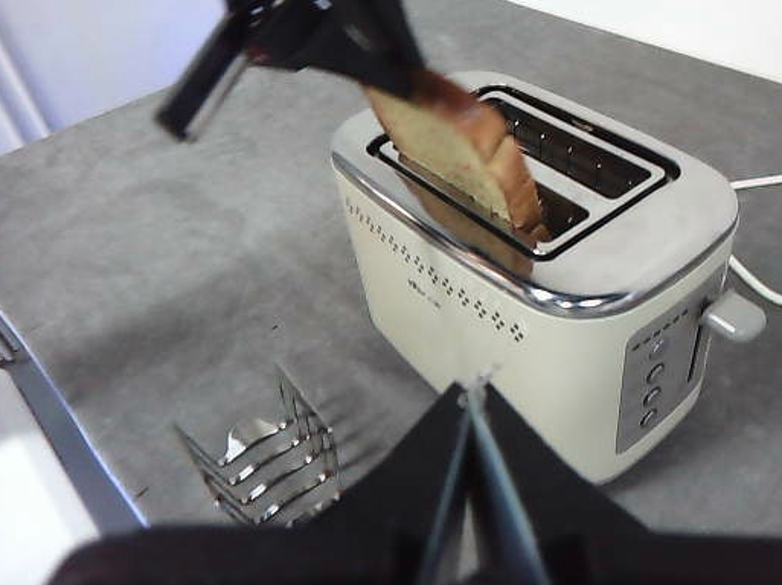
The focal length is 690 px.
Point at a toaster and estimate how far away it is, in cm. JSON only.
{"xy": [592, 320], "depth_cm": 32.6}
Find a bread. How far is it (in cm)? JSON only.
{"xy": [453, 133], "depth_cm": 33.8}
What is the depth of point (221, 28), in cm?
33.4
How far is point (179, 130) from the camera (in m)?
0.343
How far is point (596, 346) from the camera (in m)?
0.337
